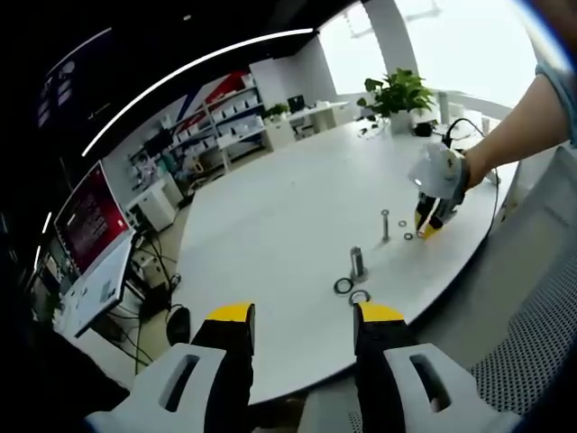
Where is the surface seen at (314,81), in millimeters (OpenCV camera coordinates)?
(347, -3321, 3701)

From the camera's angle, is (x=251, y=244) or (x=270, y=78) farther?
(x=270, y=78)

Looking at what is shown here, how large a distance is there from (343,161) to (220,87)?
501.2 cm

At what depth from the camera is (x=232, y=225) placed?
61.2 centimetres

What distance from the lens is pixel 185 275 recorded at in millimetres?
482

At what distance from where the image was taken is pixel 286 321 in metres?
0.30

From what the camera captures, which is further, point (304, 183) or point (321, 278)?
point (304, 183)

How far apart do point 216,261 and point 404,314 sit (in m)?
0.47

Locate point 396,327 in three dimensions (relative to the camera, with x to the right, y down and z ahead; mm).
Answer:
(47, 52, 74)

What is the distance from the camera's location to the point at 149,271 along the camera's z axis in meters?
2.03

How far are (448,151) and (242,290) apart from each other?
0.44 meters

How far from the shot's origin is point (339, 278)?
0.34 metres

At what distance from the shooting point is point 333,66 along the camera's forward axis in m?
2.89

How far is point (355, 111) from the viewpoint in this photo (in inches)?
119.37

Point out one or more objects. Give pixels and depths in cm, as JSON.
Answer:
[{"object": "thin stud", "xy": [385, 224], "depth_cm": 36.1}, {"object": "thick threaded stud", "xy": [358, 263], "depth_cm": 29.8}, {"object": "potted plant", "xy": [397, 90], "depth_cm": 67.8}, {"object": "round white table", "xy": [270, 216], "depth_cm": 58.0}]

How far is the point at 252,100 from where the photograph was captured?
404.3 cm

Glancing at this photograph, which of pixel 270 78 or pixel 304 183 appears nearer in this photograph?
pixel 304 183

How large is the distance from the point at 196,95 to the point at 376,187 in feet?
17.88
